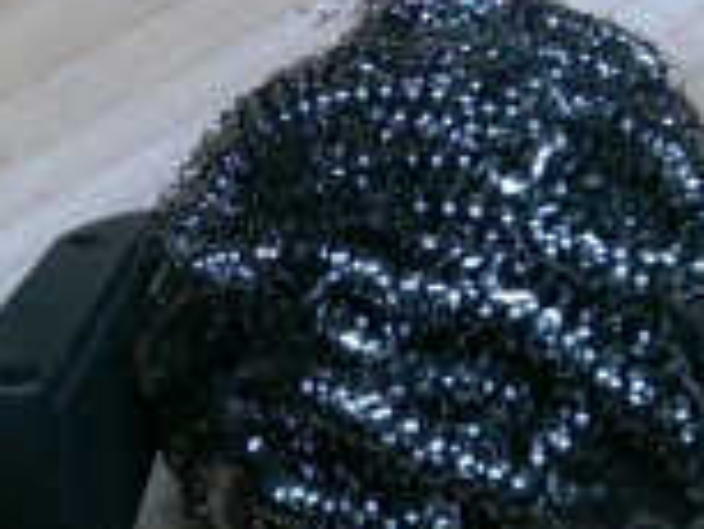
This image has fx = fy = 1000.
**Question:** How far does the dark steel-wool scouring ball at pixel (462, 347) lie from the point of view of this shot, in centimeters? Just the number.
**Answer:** 7.1

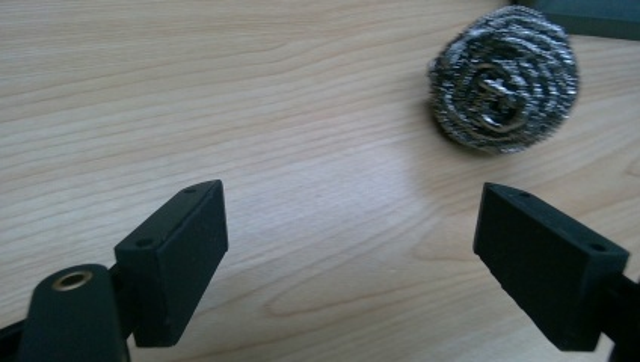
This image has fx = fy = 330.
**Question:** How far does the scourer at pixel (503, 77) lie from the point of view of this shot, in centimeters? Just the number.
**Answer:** 12.8

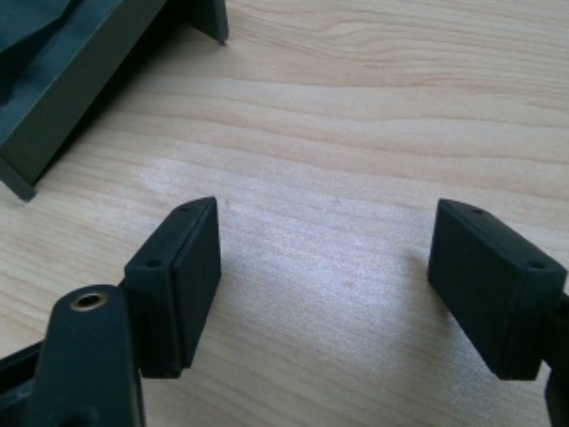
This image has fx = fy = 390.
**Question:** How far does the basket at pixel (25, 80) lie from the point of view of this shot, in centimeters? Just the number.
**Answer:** 11.3

